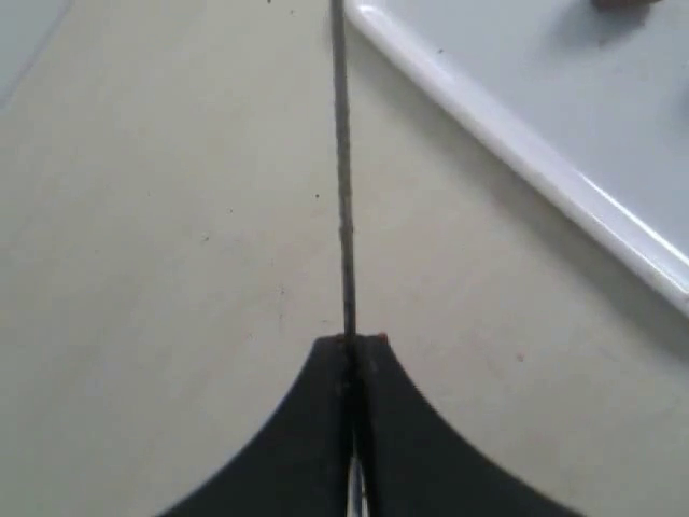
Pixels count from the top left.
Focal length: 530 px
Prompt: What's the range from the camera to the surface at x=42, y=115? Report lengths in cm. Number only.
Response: 39.1

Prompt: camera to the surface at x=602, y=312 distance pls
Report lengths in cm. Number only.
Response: 21.1

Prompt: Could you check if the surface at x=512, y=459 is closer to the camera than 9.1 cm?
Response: no

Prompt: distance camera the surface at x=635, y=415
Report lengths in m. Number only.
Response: 0.200

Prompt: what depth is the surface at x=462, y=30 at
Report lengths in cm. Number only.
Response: 25.9

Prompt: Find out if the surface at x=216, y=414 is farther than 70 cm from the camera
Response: no

